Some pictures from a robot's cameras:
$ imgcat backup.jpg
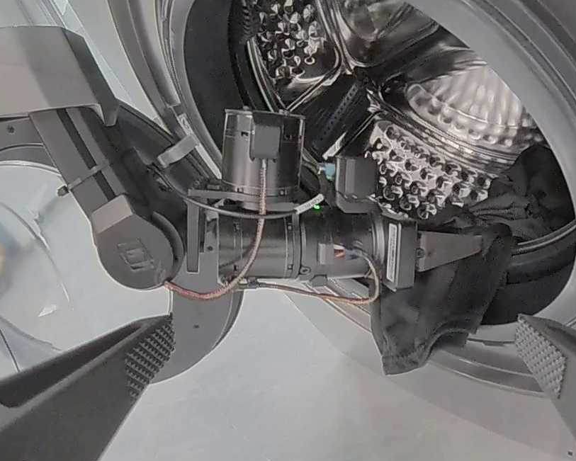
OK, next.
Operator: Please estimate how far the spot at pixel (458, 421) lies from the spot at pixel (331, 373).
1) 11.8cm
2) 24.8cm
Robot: 2
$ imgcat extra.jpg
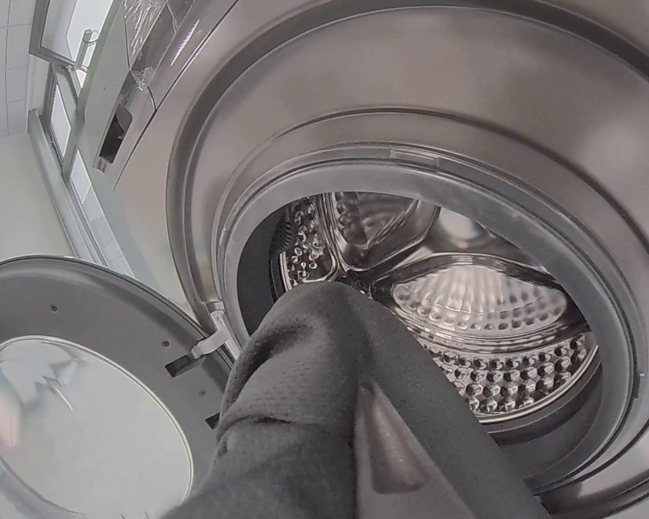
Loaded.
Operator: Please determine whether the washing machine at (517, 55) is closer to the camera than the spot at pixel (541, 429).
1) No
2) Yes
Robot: 2
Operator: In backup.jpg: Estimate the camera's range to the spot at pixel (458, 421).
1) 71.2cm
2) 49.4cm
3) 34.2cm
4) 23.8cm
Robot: 2
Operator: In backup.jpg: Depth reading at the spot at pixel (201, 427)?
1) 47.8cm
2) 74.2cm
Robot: 2
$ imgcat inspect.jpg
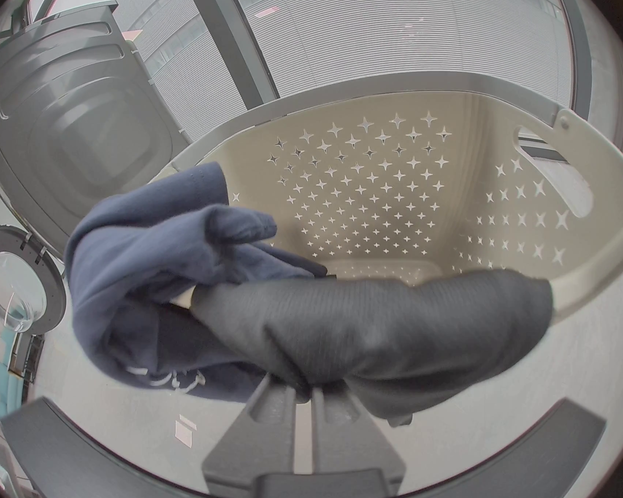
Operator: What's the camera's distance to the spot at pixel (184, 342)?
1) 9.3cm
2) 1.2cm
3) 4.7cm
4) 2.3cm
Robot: 1
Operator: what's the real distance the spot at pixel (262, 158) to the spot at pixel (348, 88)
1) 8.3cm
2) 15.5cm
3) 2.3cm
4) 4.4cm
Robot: 2
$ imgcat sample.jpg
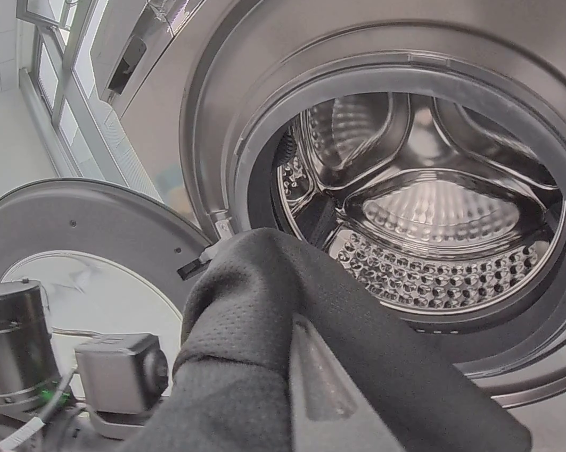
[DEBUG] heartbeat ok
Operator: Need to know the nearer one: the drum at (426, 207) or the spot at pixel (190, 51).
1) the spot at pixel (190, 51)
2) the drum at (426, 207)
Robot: 1
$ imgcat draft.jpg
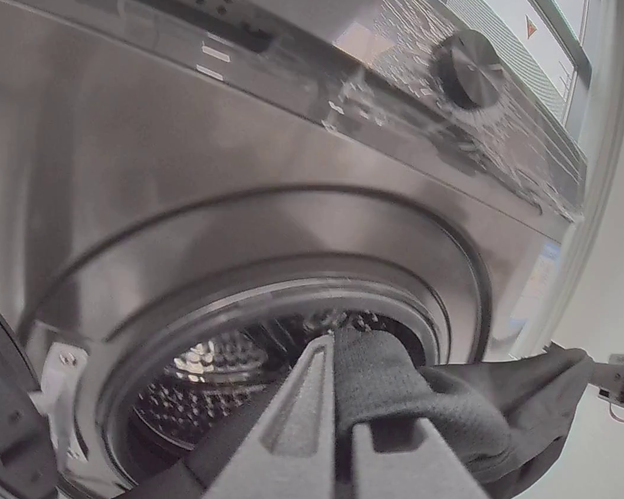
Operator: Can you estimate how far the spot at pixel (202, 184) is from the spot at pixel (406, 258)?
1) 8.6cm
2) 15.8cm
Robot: 2
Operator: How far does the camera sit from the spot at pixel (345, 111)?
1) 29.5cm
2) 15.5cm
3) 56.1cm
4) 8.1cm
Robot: 2
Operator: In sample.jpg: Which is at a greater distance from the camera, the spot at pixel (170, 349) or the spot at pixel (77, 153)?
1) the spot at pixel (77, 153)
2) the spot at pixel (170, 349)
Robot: 1
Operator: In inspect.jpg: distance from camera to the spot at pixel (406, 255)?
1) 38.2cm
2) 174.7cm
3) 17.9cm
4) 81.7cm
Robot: 1
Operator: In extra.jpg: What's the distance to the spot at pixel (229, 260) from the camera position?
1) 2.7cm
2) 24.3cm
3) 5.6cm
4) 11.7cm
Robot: 2
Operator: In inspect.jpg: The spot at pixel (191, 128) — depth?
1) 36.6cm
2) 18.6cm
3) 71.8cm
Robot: 3
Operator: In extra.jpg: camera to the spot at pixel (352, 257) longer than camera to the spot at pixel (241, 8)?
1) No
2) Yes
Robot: 2
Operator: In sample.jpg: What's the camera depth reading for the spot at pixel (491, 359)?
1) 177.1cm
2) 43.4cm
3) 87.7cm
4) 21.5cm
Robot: 4
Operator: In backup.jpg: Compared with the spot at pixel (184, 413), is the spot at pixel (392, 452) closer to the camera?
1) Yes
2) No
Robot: 1
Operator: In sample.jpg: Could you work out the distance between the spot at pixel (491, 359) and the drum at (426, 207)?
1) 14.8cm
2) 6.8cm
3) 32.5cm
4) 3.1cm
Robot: 3
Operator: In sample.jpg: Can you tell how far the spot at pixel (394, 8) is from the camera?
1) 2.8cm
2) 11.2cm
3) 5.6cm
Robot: 2
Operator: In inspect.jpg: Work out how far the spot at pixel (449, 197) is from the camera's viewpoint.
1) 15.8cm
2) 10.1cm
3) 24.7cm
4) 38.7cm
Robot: 3
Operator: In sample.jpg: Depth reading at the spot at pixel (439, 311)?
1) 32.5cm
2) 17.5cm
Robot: 1
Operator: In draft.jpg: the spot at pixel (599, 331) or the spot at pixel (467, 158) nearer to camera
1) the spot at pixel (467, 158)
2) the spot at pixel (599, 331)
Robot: 1
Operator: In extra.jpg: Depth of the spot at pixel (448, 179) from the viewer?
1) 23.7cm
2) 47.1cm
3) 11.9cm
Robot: 3
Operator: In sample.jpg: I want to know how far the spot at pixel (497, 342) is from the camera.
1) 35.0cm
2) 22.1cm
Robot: 2
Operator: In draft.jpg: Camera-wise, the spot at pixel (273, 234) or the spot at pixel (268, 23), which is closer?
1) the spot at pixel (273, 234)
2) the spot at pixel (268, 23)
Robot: 2
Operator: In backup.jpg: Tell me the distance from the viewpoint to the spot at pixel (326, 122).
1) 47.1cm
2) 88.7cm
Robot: 1
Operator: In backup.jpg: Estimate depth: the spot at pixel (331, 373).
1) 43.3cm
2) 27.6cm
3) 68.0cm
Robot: 3
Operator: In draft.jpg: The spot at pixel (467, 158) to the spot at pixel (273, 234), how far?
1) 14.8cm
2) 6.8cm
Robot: 1
